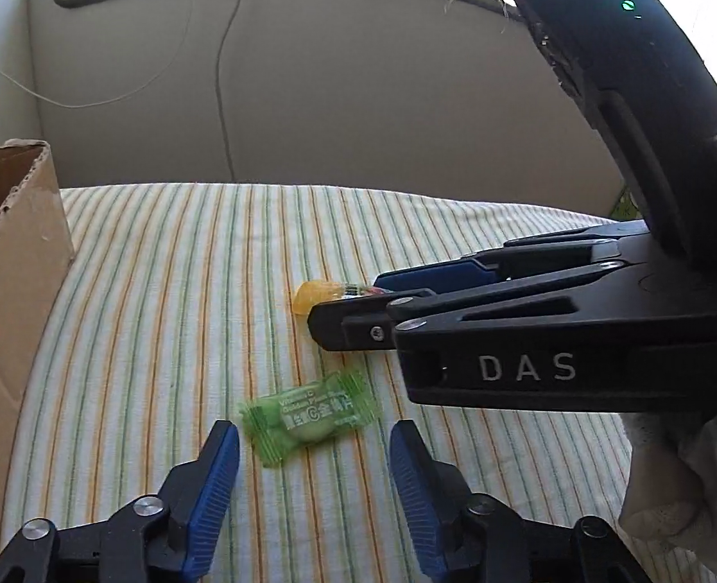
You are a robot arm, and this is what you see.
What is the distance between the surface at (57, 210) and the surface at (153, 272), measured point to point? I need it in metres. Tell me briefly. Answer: Taking depth into account, the surface at (57, 210) and the surface at (153, 272) are 0.058 m apart.
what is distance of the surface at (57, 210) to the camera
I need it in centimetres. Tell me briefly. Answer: From where the picture was taken, the surface at (57, 210) is about 14.1 cm away.
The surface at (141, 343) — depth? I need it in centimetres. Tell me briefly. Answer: The camera is separated from the surface at (141, 343) by 14.1 cm.
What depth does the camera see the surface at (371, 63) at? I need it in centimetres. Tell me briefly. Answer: From the viewpoint of this photo, the surface at (371, 63) is 50.2 cm away.
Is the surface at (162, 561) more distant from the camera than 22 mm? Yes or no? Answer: Yes.
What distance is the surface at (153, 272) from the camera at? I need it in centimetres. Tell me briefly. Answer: The surface at (153, 272) appears at a camera distance of 16.9 cm.
